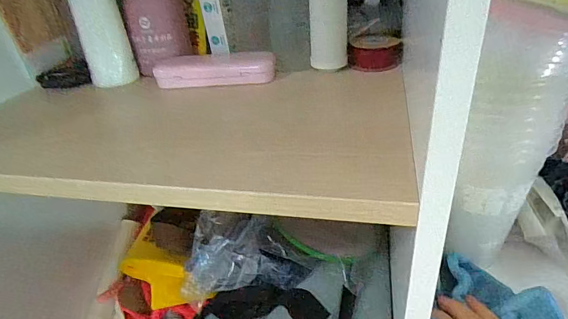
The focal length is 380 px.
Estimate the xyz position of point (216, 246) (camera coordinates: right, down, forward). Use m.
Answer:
(-0.094, 0.122, 0.531)

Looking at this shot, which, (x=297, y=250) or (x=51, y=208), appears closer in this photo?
(x=297, y=250)

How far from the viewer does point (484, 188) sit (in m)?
0.37

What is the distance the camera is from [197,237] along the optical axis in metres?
0.53

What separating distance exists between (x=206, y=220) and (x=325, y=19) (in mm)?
310

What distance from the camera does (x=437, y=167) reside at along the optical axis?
219mm

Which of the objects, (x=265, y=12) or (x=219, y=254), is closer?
(x=265, y=12)

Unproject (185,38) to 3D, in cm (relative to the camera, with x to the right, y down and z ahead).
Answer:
(-12.9, -15.9, 49.5)

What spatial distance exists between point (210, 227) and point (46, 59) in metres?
0.32

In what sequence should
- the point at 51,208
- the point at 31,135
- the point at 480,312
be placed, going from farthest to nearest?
the point at 51,208
the point at 31,135
the point at 480,312

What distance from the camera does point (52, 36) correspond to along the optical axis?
20.29 inches

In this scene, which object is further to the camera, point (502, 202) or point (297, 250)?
point (297, 250)

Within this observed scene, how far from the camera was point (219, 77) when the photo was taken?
1.441ft

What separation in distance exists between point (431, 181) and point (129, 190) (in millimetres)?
208

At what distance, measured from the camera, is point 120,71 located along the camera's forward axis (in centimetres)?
47.0

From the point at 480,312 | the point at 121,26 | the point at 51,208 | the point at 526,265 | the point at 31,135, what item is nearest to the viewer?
the point at 480,312

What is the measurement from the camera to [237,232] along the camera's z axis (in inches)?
21.17

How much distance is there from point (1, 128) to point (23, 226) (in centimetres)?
14.7

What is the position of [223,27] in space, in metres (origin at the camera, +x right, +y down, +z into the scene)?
(-0.079, -0.173, 0.493)

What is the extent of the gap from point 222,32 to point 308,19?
122mm

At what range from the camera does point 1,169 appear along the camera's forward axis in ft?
1.51

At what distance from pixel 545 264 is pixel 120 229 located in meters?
0.65

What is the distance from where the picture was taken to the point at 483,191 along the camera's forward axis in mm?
368
